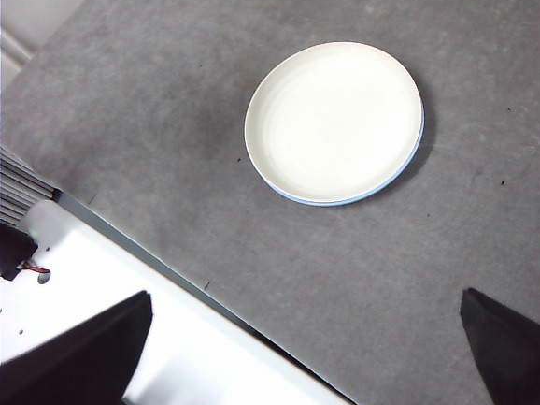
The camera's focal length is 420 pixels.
**I need to line up with the white plate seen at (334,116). How far sideways?**
right by 3.4 cm

**Checking: how far is the white plate from my camera right now?**
about 50.0 cm

